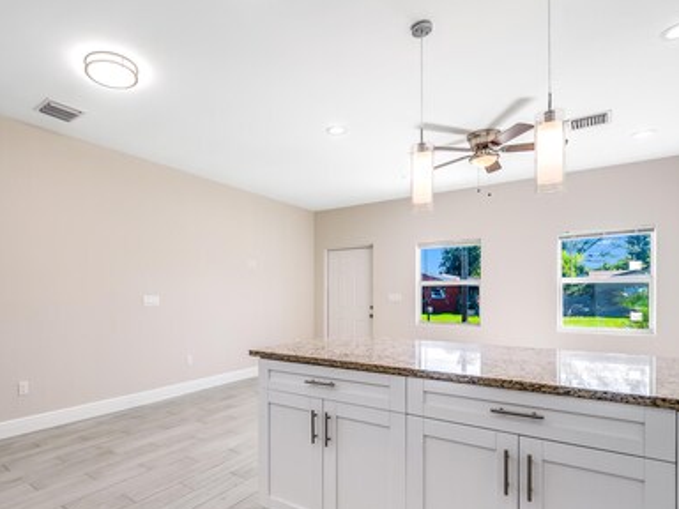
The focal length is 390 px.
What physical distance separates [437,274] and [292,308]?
7.57 ft

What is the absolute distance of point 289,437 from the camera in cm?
193

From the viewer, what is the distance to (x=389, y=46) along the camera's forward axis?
8.43ft

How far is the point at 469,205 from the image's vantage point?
5.86 meters

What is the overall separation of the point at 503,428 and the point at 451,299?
184 inches

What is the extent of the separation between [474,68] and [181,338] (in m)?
3.93

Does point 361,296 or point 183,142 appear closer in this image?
point 183,142

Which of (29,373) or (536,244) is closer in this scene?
(29,373)

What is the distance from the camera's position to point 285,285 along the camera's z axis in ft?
20.8

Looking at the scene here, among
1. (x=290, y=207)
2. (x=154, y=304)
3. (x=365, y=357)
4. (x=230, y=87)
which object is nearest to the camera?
(x=365, y=357)

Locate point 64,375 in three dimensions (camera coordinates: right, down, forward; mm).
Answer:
(-2619, 1148, 3282)

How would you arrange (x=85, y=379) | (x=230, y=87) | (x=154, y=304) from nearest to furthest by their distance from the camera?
1. (x=230, y=87)
2. (x=85, y=379)
3. (x=154, y=304)

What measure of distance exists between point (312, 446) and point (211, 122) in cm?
283

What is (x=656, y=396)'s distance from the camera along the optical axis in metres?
1.30

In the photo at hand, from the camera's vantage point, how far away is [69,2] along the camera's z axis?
1.94 meters

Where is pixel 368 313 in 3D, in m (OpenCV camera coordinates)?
(0.40, 1.00, 6.55)

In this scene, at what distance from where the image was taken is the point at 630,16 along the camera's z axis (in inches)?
98.0

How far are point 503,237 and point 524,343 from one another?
1.40m

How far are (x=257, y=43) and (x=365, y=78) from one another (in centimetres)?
83

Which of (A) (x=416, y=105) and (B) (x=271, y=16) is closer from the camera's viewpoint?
(B) (x=271, y=16)

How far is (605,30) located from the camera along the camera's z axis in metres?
2.60

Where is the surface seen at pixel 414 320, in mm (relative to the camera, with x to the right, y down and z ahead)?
(1065, 1045, 6205)

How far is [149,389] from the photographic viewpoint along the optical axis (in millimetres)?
4048
